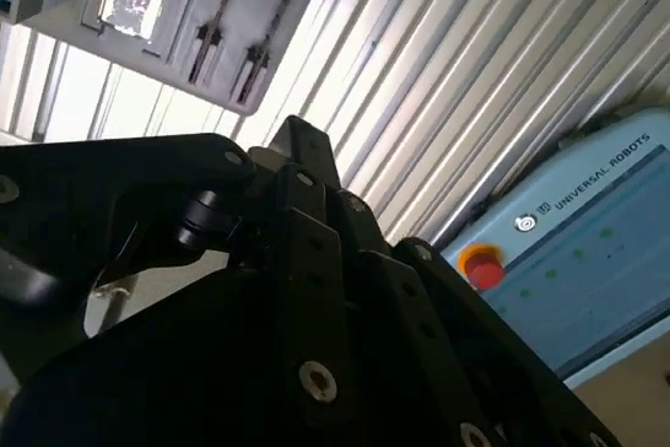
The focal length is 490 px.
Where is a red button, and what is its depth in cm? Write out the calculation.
Location: (484, 267)
Edge pixels: (475, 253), (491, 286)
Span in the image = √((491 - 475)² + (286 - 253)²) = 37 px
True span ≈ 2.9 cm
Distance = focal length × true span / span in the image = 490 × 2.9 / 37 = 38.4 cm
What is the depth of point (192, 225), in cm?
10.6
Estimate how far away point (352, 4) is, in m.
0.329
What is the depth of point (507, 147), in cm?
38.5
